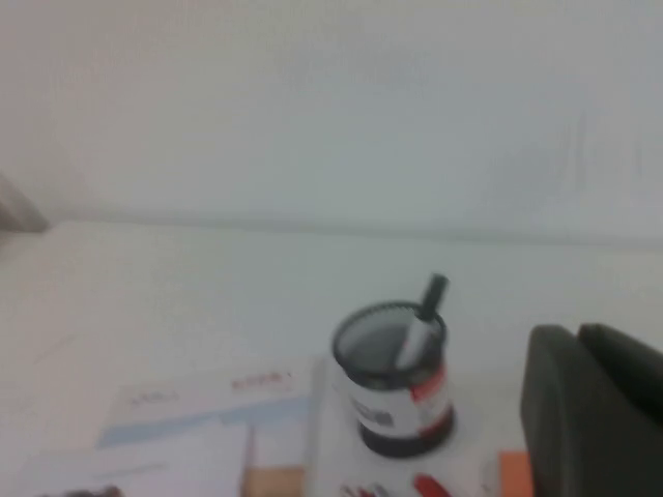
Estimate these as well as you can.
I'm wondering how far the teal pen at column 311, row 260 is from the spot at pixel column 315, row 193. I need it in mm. Not in this picture.
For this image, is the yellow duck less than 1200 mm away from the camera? Not visible.
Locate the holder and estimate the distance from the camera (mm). column 394, row 384, 481 mm
